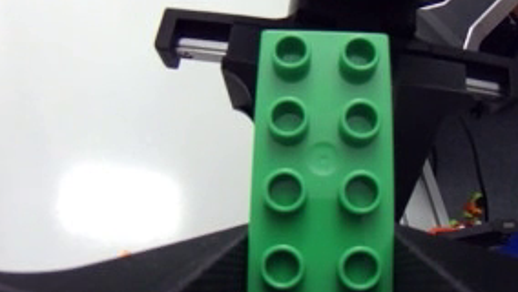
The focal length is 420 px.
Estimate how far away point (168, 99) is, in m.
0.431
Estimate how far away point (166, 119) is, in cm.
41.2
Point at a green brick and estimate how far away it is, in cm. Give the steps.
Position in the image: (321, 187)
Endpoints: (254, 166), (393, 166)
Apparent size = 393 − 254 = 139 px
Actual size ≈ 3.1 cm
Distance = focal length × actual size / apparent size = 420 × 3.1 / 139 = 9.4 cm
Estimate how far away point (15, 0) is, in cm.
43.8
